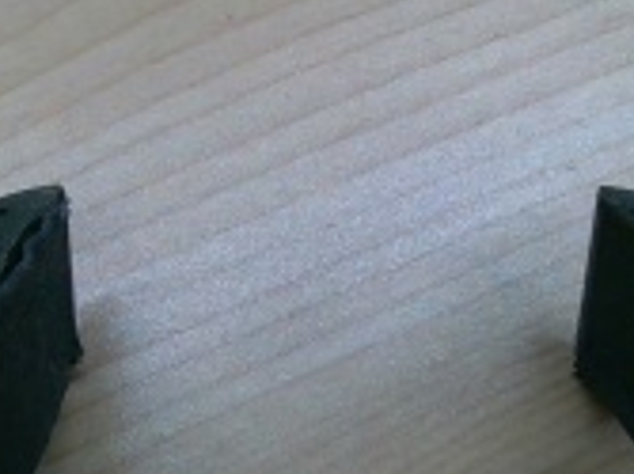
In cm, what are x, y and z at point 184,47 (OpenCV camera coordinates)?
(-2.1, -3.0, 12.8)

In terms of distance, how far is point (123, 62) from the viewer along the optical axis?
0.126m

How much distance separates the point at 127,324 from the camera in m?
0.107

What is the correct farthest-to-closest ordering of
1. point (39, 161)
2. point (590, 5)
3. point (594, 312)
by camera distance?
1. point (590, 5)
2. point (39, 161)
3. point (594, 312)

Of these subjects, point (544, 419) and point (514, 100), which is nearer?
point (544, 419)

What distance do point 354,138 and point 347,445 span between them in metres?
0.045

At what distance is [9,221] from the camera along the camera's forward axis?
79mm

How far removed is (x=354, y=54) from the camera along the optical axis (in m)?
0.130

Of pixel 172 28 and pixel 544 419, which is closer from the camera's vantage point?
pixel 544 419

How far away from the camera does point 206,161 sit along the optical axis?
4.68 inches

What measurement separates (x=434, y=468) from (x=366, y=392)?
12 mm

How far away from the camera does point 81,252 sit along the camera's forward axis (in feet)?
0.363

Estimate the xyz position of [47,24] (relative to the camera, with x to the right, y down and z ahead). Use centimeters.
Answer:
(-4.4, -3.4, 12.8)

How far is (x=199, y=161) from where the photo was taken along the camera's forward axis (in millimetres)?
119

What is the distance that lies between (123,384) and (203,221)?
0.082 ft

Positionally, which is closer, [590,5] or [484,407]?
[484,407]

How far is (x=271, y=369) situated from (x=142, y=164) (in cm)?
3.6

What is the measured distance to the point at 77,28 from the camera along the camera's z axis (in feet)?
0.421

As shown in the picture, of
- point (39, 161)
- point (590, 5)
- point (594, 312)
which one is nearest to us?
point (594, 312)

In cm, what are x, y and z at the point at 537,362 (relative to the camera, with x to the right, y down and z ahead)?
(2.8, 1.6, 10.9)

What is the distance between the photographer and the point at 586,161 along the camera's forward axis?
124 mm
